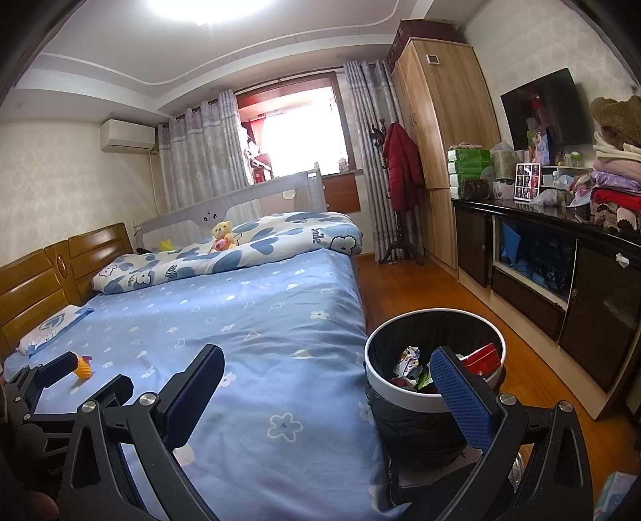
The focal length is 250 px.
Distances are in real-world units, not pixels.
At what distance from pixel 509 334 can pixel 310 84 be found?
273.4 centimetres

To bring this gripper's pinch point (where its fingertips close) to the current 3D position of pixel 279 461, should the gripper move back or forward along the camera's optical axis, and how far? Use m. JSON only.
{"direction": "forward", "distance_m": 0.070}

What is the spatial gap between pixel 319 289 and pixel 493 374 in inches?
19.42

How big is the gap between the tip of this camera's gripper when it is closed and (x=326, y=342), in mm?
307

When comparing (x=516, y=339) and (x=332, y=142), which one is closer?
(x=516, y=339)

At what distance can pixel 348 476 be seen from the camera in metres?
0.196

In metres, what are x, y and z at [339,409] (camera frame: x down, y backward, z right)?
(0.173, -0.284, 0.019)

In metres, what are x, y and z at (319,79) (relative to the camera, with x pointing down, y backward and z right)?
(-2.000, -1.954, -0.049)

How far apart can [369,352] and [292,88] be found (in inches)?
106.83

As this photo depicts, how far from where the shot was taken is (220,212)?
1716 mm

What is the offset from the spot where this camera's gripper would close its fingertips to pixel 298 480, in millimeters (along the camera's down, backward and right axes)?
(168, -52, -27)

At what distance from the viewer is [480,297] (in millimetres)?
1292

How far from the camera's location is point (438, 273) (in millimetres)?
1843

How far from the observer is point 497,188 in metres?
1.184

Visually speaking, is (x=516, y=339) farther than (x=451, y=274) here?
No

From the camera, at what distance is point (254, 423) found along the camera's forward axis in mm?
246

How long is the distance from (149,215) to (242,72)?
5.737ft

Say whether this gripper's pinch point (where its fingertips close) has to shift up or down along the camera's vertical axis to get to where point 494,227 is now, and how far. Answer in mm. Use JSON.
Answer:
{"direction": "up", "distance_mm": 279}

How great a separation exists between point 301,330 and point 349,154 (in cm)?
219.2

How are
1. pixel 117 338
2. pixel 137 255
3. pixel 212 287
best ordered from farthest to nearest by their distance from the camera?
1. pixel 137 255
2. pixel 212 287
3. pixel 117 338

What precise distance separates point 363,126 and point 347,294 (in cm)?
196.4

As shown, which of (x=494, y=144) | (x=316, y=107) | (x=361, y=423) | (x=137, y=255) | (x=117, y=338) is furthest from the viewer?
(x=316, y=107)

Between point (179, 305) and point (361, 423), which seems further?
point (179, 305)

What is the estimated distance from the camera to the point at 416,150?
1.749 m

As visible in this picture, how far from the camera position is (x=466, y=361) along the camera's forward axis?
21.6 centimetres

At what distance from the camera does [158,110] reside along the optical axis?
5.599ft

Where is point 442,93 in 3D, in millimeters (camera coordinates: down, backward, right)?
(-1248, -1217, 809)
